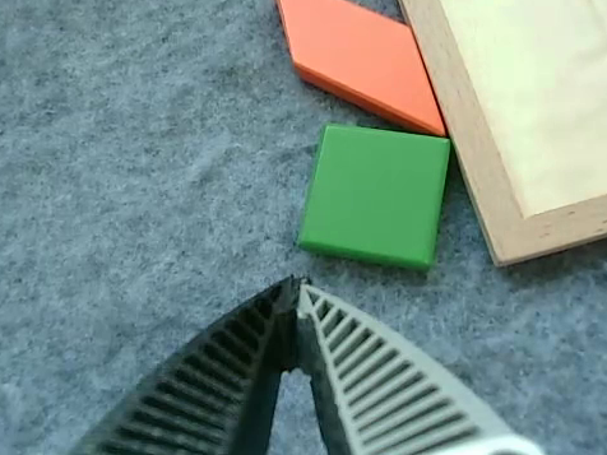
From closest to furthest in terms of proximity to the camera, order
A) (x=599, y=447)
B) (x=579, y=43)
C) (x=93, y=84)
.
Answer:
(x=599, y=447), (x=579, y=43), (x=93, y=84)

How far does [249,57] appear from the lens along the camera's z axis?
0.178 meters

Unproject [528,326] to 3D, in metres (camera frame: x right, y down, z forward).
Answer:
(0.056, 0.025, 0.142)

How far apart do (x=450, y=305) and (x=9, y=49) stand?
6.56 inches

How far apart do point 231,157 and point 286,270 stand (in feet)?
0.126

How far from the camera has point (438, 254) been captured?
0.496 ft

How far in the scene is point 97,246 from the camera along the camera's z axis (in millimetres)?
173

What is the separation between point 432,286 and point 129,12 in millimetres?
133

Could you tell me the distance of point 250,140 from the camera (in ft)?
0.561

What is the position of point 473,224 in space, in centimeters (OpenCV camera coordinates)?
(4.5, -0.1, 15.1)

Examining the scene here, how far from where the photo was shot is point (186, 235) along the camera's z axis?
0.550 feet

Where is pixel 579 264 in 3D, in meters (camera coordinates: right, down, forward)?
(0.069, 0.009, 0.143)

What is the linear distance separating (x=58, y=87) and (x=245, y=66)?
6.3cm

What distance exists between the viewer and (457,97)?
6.03 inches

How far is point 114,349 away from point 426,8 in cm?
13.0

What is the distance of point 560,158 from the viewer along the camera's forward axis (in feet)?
0.492

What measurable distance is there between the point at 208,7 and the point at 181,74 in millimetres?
25

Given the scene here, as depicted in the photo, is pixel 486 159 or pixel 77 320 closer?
pixel 486 159

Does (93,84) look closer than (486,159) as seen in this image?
No

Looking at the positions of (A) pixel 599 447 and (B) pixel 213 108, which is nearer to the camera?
(A) pixel 599 447

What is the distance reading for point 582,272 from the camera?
0.467 ft

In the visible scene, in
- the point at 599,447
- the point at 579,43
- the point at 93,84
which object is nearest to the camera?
the point at 599,447

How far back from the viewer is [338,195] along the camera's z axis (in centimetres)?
15.1
